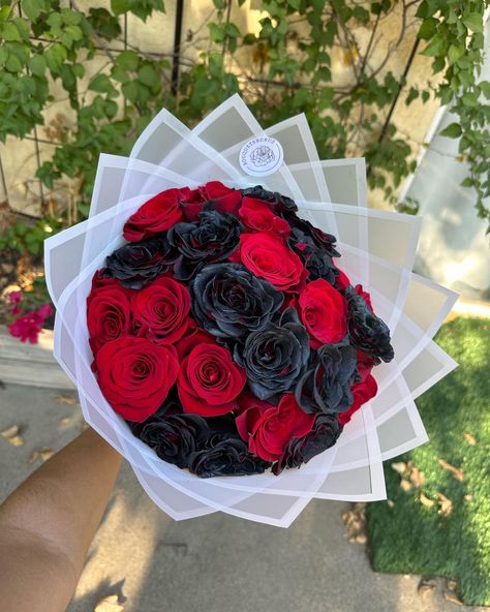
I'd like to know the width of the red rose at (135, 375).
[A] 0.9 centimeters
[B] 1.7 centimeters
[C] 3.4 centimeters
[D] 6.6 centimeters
[D] 6.6 centimeters
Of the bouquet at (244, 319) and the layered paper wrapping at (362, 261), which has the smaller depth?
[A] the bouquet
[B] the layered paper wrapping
[A] the bouquet
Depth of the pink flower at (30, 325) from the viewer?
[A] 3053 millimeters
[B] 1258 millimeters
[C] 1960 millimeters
[B] 1258 millimeters
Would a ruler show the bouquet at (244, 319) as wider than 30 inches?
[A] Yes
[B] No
[B] No
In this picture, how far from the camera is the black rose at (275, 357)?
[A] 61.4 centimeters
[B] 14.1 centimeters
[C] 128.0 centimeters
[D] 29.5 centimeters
[A] 61.4 centimeters
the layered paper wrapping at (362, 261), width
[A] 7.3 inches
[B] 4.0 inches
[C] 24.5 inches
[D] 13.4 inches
[D] 13.4 inches
